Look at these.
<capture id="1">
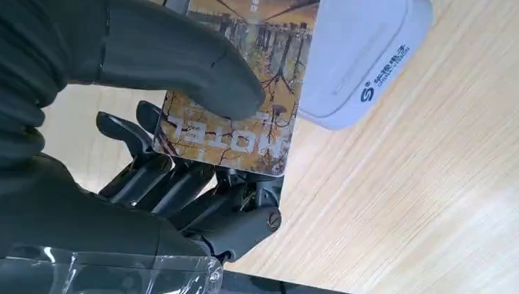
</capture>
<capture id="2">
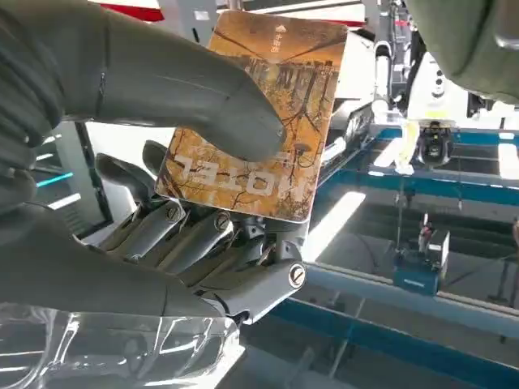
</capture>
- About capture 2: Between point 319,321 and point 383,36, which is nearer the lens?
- point 383,36
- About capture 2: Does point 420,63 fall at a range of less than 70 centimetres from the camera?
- nope
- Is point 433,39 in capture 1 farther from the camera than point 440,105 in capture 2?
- nope
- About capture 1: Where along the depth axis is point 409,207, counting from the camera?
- 27.7 centimetres
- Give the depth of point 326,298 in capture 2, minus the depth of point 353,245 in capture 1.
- 250.6 centimetres
